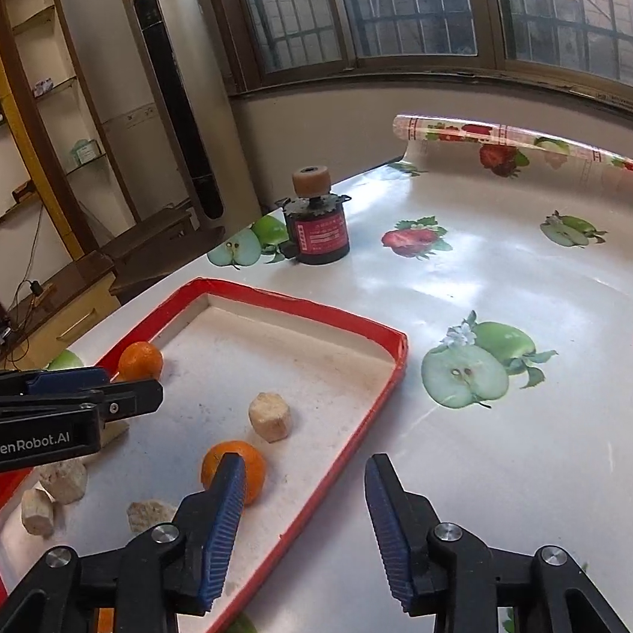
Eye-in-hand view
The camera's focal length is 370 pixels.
### the beige chunk near (271, 419), width
Report lengths in cm.
2.4cm

### Compare the depth of the beige chunk near (271, 419) and the tray near (231, 343); which is closer to the camera?
The beige chunk

